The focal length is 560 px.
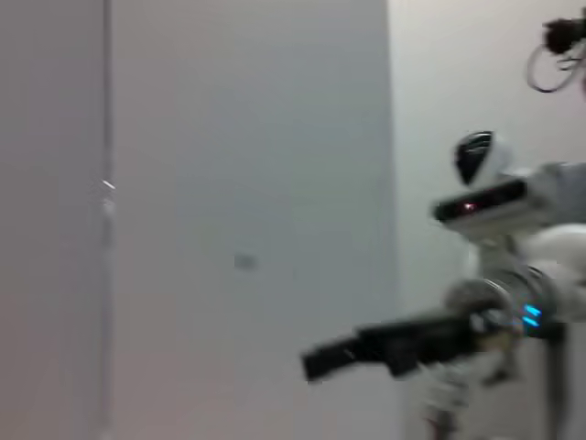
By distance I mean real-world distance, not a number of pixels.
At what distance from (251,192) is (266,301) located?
0.149 meters

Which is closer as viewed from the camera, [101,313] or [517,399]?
[101,313]

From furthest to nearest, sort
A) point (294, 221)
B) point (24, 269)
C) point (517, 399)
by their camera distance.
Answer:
point (517, 399)
point (294, 221)
point (24, 269)

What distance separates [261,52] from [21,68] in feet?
0.999

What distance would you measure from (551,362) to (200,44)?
159.0cm

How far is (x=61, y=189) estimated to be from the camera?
70.9 centimetres

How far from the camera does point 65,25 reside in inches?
28.79

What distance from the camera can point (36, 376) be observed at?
0.663 meters

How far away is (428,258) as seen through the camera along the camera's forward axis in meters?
2.405

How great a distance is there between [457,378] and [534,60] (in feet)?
4.512

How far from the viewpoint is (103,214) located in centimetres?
79.7

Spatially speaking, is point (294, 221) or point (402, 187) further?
point (402, 187)

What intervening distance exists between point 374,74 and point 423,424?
6.122ft

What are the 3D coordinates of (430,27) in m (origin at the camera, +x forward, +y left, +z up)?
(2.510, -0.643, 0.868)

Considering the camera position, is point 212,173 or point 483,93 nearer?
point 212,173

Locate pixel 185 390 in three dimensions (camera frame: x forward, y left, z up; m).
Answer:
(0.761, 0.137, -0.229)

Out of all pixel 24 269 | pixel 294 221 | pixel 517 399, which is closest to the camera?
pixel 24 269

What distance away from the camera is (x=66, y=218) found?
71.6cm

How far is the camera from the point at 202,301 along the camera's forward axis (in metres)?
0.766

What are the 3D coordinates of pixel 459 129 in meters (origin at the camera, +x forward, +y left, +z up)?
(2.435, -0.748, 0.403)

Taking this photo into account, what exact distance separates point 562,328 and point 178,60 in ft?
5.085

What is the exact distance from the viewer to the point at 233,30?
2.586 ft

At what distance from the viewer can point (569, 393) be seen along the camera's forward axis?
70.77 inches
